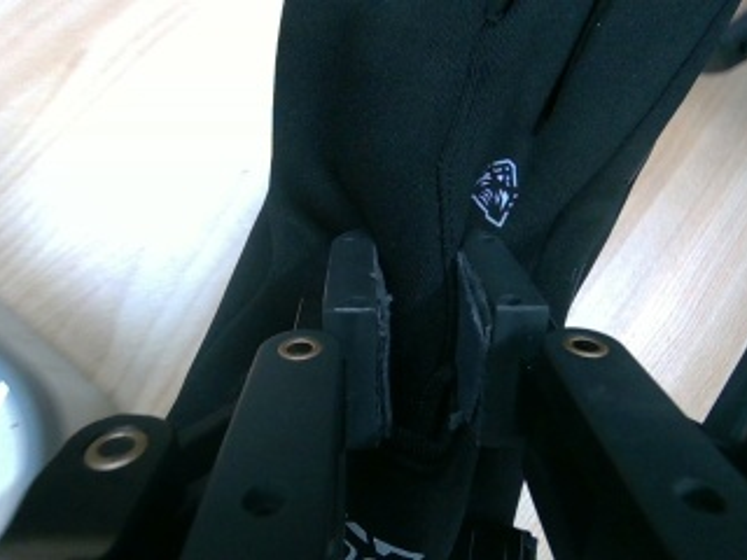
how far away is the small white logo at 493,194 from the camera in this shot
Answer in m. 0.110
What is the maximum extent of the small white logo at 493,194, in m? 0.014
